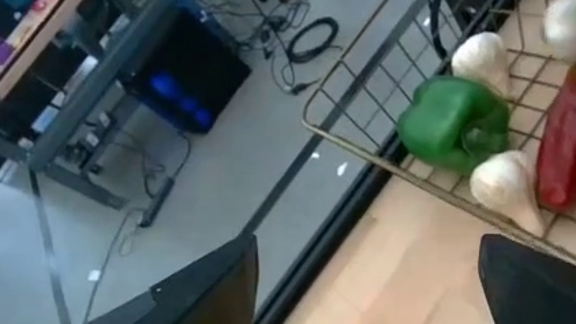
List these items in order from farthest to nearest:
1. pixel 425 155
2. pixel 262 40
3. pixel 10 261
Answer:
pixel 10 261 > pixel 262 40 > pixel 425 155

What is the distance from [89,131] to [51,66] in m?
0.414

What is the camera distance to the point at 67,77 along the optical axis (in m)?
2.531

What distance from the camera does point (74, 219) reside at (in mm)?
2997

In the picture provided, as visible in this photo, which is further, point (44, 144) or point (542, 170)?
point (44, 144)

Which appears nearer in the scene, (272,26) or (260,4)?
(272,26)

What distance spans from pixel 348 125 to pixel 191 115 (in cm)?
98.4

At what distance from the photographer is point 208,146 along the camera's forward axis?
238.3cm

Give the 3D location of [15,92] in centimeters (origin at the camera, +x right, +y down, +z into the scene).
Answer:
(-138.2, -35.1, 239.9)

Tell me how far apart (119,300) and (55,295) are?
696 millimetres

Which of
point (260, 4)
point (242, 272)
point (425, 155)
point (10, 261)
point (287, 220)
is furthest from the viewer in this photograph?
point (10, 261)

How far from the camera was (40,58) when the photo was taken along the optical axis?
2342 millimetres

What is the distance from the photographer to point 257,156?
6.752 feet

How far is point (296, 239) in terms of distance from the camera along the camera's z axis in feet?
5.344

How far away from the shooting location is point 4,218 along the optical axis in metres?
3.873

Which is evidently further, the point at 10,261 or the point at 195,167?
the point at 10,261

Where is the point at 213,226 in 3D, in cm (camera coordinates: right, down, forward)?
(-32.8, 28.8, 200.4)

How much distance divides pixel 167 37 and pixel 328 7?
2.701 feet

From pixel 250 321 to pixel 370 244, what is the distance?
31.4 centimetres

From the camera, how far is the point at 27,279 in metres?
2.989

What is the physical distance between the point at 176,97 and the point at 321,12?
0.868m

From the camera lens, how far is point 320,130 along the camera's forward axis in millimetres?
332

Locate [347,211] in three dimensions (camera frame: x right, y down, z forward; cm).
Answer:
(5.7, 4.7, 41.4)
